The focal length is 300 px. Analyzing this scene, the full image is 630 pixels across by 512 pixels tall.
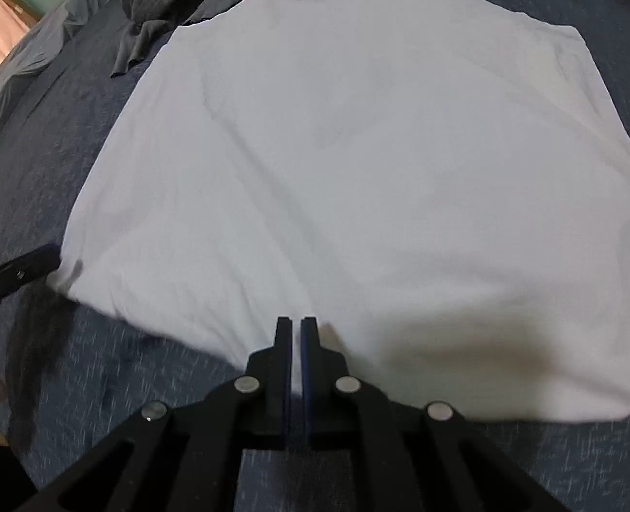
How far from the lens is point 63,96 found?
342 mm

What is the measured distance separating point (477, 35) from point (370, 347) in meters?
0.24

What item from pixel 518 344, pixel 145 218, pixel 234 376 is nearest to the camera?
pixel 518 344

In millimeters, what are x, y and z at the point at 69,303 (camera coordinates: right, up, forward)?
(-205, -42, 184)

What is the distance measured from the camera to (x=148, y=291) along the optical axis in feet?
0.54

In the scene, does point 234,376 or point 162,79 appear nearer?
point 234,376

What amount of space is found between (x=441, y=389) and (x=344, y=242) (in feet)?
0.28

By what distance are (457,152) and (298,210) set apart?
9.5cm

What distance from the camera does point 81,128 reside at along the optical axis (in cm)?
25.9

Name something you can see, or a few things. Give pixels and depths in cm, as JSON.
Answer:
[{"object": "white garment", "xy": [368, 161], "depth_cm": 15.4}]

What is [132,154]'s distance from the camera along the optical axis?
8.11 inches

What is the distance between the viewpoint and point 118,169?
0.21m

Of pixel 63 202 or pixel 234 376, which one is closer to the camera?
pixel 234 376

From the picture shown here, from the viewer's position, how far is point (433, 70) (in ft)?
0.53

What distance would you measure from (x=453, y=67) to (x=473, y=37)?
5.0 centimetres

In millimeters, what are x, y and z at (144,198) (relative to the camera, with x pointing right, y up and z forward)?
(-126, 42, 191)

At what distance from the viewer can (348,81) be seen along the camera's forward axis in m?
0.17

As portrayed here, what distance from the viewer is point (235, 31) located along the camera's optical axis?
21.4cm
